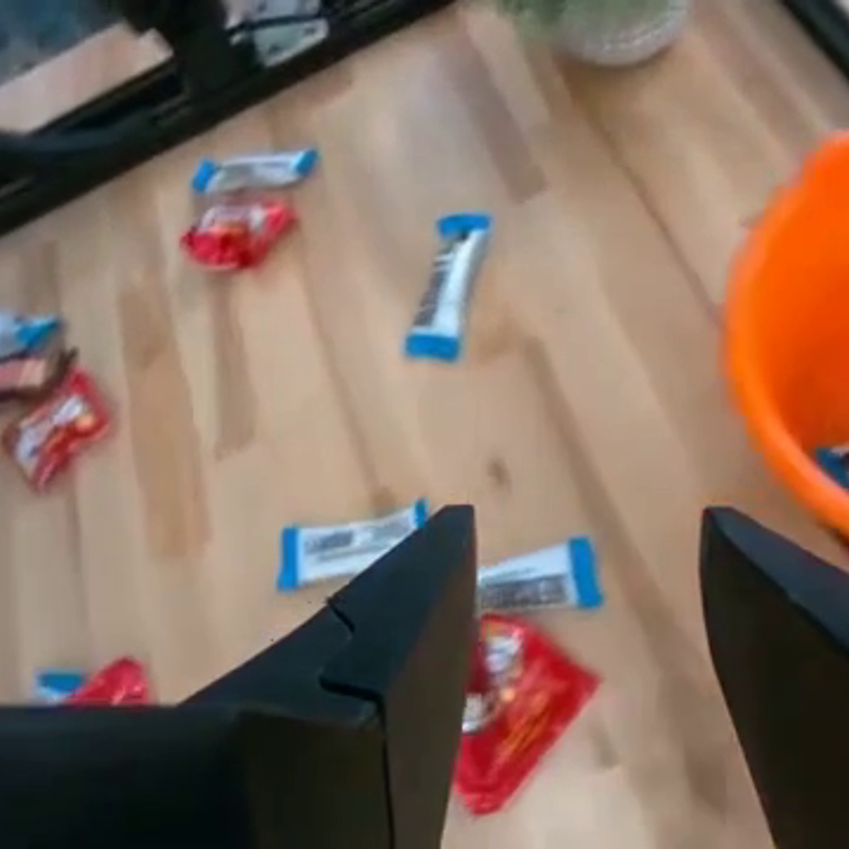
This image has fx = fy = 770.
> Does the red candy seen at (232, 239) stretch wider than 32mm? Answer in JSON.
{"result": true}
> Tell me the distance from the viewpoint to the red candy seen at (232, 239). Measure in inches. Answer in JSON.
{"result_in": 20.0}
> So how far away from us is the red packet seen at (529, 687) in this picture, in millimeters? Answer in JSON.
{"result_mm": 351}
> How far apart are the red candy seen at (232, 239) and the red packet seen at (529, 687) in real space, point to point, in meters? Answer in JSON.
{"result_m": 0.350}
